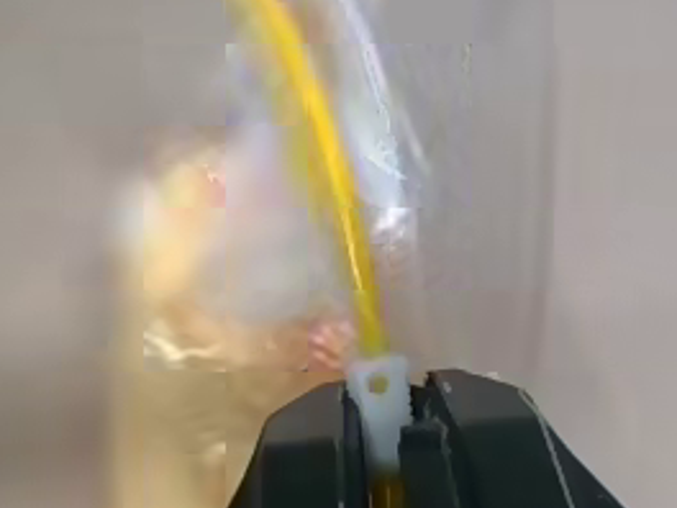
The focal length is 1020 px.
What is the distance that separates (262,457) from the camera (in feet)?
0.256

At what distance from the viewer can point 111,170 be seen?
229 mm

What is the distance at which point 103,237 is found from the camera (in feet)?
0.725

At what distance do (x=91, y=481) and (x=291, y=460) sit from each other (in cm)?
13.0

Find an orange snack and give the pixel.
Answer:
(219, 319)

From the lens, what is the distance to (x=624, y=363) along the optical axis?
1.017ft

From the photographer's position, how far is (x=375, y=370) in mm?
94

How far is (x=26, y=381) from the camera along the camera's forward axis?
0.646 ft

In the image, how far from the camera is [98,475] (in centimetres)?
19.7

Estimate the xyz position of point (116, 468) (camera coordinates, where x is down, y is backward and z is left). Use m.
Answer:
(0.043, -0.200, 0.045)

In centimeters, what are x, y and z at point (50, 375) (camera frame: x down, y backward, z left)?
(2.5, -20.0, 5.8)

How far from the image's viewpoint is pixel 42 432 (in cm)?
19.4
